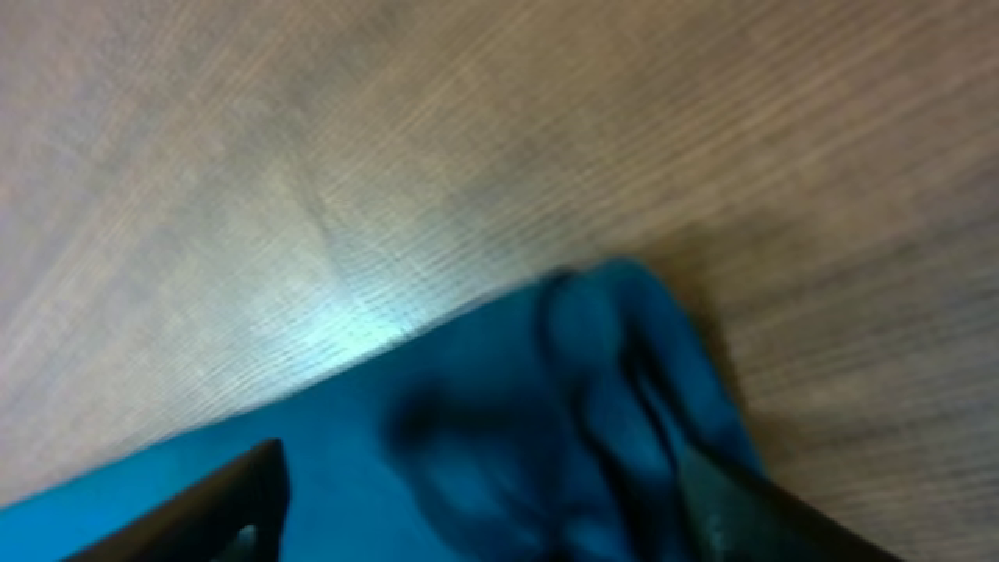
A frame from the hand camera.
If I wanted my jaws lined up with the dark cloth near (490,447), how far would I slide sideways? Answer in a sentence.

To line the gripper up with the dark cloth near (490,447), it needs to move 0.001 m to the left.

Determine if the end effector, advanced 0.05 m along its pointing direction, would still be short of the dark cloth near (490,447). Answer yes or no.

no

